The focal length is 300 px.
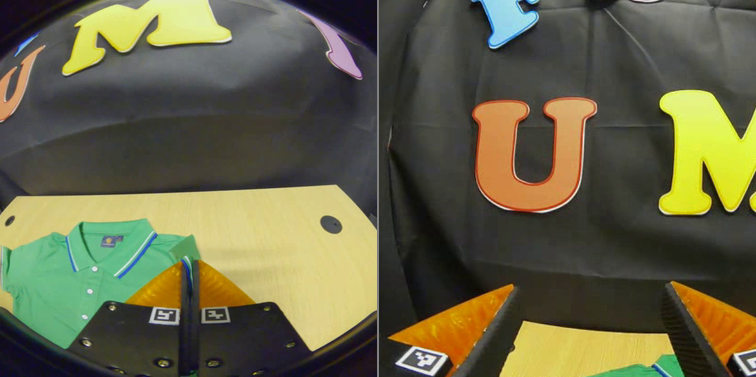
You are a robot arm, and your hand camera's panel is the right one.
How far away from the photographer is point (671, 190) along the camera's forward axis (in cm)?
54.2

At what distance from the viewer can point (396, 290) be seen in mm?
669

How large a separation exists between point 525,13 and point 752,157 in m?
0.748

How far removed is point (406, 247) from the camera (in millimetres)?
706

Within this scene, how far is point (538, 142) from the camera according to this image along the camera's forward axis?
64.2cm

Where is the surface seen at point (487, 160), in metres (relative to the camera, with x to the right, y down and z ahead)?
(-0.191, -0.073, 0.669)

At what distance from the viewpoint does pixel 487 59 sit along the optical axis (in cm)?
71.2

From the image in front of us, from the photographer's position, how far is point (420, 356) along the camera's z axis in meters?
0.070

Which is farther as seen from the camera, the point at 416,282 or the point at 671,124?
the point at 416,282

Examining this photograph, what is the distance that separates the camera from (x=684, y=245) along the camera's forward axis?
0.535 meters

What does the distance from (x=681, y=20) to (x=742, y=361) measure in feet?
2.525

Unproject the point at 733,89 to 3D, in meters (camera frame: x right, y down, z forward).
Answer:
(0.354, -0.239, 0.515)

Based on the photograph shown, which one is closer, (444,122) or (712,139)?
(712,139)

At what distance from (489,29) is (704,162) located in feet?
2.381

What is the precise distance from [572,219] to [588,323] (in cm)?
28.5

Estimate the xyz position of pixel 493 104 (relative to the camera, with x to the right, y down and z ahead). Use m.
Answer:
(-0.188, -0.233, 0.675)

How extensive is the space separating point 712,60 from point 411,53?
86.9 cm

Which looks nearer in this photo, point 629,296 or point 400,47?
point 629,296

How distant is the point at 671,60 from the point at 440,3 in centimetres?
85.0

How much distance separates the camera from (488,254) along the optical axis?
66.1cm

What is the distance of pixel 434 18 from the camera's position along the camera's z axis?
0.758 meters
